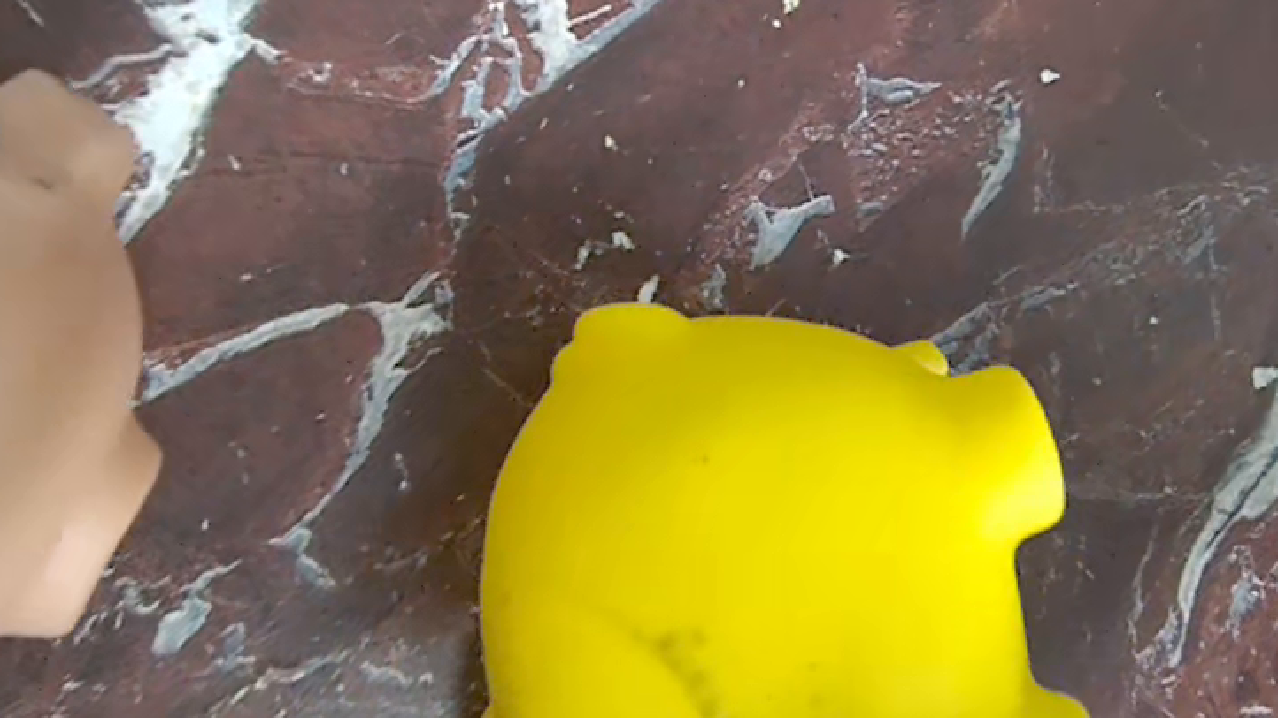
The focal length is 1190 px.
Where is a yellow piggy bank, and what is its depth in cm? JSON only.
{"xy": [769, 681], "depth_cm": 18.0}
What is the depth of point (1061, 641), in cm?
30.6
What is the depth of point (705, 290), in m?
0.283
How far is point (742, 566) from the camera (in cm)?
18.2
